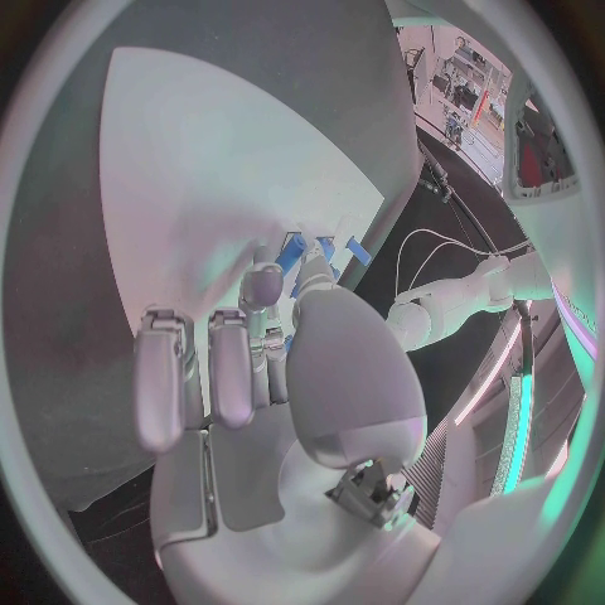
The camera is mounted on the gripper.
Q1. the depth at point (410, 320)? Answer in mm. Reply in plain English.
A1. The camera sees point (410, 320) at a depth of 317 millimeters.

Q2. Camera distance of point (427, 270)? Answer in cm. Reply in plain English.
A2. The estimated depth of point (427, 270) from the camera is 59.6 centimeters.

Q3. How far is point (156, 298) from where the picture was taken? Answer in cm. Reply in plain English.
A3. From the lens, point (156, 298) is about 8.7 centimeters away.

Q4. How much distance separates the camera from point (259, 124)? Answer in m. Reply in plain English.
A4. The depth of point (259, 124) is 0.073 meters.

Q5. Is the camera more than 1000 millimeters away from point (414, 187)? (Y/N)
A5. N.

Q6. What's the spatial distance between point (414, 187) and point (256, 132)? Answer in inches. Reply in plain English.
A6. The Euclidean distance from point (414, 187) to point (256, 132) measures 27.7 inches.

